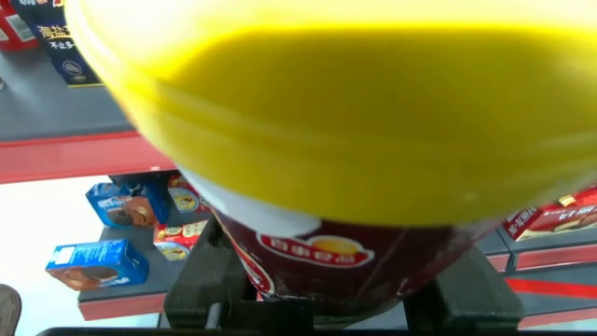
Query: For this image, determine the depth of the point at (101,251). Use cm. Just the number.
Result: 52.4
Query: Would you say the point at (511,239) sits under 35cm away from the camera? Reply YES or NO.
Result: NO
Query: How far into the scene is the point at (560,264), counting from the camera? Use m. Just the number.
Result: 0.669
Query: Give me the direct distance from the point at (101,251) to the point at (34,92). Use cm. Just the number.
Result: 30.7
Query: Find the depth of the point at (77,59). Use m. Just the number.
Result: 0.298
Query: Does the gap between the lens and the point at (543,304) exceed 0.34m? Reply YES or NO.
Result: YES
